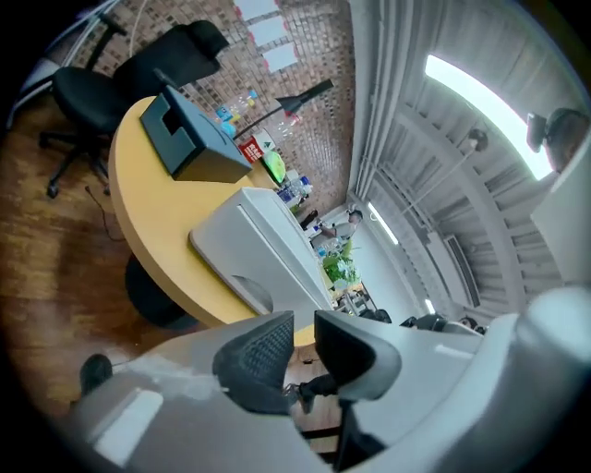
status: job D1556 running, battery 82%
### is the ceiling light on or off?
on

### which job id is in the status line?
D1556

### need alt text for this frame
Wrist camera view of a gripper near a rounded table holding a white box and a dark box.

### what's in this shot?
A tilted fisheye view past a gripper's dark fingers of a yellow-topped table with boxes on it, in a room with a brick wall, wood floor and office chair.

### Which is closest to the camera between the surface at (381, 185) and the dark box at (189, 139)? Tell me briefly.
The dark box at (189, 139), it seems.

